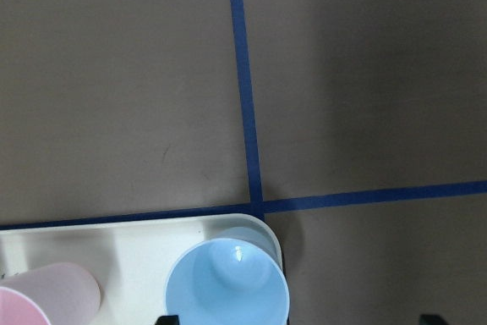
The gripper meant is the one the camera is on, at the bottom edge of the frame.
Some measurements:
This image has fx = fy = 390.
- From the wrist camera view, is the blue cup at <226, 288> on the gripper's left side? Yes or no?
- yes
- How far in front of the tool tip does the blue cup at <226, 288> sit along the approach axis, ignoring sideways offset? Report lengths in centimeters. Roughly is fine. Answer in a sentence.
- Only counting the approach direction, the blue cup at <226, 288> is forward of the fingertip plane by 12 cm.
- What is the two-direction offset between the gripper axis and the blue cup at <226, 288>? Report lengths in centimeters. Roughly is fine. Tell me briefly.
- It's 5 cm left and 3 cm down.
